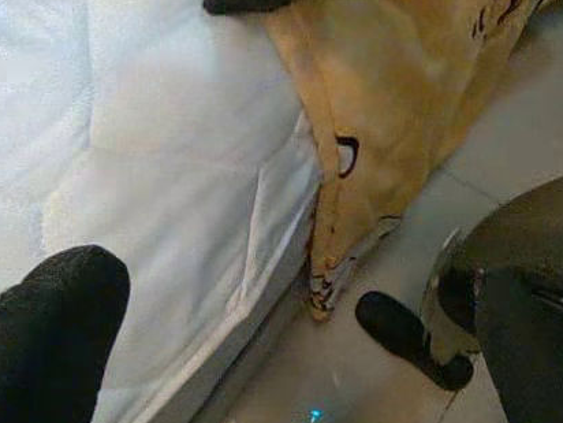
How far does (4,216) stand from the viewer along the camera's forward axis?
0.251 metres

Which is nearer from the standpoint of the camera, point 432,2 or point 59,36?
point 59,36

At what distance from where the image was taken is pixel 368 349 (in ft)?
2.686

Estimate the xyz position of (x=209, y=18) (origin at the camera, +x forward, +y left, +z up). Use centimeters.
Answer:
(29.8, 3.8, 10.1)

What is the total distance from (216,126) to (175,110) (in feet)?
0.076

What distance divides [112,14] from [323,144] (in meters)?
0.143

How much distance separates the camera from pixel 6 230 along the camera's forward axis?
0.820ft

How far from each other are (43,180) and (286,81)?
14.1 centimetres

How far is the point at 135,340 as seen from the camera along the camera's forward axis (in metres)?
0.274

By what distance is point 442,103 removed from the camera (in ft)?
1.449

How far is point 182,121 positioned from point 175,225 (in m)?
0.053

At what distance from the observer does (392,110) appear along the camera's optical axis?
14.90 inches

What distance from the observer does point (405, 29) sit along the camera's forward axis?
35.4 centimetres

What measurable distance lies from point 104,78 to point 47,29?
40 mm

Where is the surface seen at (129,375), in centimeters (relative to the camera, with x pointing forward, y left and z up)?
(27.6, 7.7, -8.4)

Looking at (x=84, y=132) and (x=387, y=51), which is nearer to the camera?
(x=84, y=132)

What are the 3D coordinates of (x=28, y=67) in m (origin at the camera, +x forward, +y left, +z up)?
(0.272, 0.125, 0.070)

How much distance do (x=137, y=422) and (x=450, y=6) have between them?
0.320 metres

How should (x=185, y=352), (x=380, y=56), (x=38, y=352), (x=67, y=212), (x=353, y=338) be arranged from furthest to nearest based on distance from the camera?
(x=353, y=338)
(x=380, y=56)
(x=185, y=352)
(x=67, y=212)
(x=38, y=352)

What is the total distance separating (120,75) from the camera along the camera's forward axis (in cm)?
27.9

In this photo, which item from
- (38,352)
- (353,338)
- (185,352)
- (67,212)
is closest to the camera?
(38,352)

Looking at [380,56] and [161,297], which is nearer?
[161,297]

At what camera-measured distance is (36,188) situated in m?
0.257
